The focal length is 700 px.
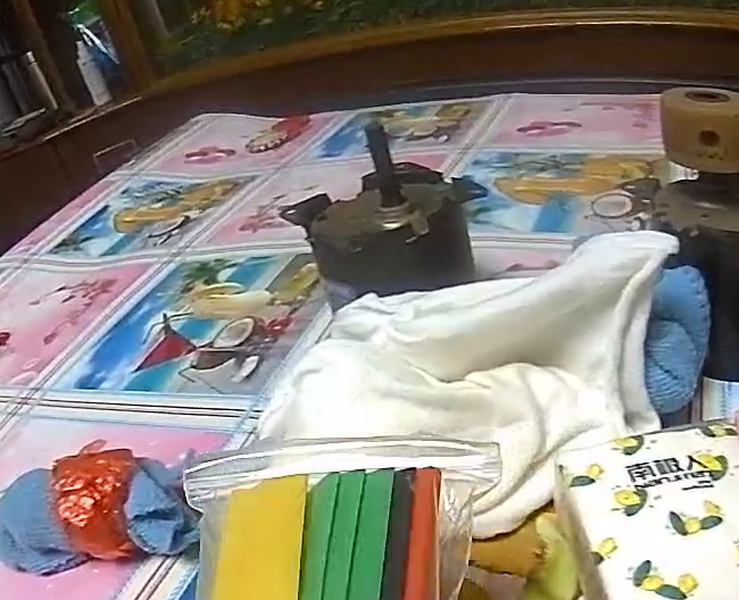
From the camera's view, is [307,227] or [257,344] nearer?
[307,227]

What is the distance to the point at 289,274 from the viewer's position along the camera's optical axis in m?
0.37

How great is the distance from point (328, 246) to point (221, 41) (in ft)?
4.56

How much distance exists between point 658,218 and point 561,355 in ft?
0.22

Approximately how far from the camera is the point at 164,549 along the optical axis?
200 mm

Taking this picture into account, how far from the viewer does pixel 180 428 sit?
0.885 ft

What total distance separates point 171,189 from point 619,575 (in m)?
0.52

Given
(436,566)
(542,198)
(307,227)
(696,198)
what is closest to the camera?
(436,566)

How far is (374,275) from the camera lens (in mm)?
246

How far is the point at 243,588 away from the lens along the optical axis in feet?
0.38

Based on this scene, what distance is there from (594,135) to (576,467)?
1.203 ft

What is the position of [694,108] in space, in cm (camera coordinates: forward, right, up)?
(21.2, 10.7, 7.1)

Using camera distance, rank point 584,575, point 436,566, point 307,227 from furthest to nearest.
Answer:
1. point 307,227
2. point 584,575
3. point 436,566

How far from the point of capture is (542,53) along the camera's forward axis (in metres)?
1.20

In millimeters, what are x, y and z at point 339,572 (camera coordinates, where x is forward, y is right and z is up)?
(115, -5, -47)

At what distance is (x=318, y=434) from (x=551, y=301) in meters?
0.08

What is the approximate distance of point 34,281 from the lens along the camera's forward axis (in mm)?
471

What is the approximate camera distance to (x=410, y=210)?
0.25 meters

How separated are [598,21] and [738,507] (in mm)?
1172

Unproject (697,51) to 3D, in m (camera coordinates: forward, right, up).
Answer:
(1.081, 0.565, 0.471)

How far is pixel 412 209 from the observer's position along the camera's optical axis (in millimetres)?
248

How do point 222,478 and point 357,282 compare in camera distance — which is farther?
point 357,282

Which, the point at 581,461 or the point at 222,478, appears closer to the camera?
the point at 222,478
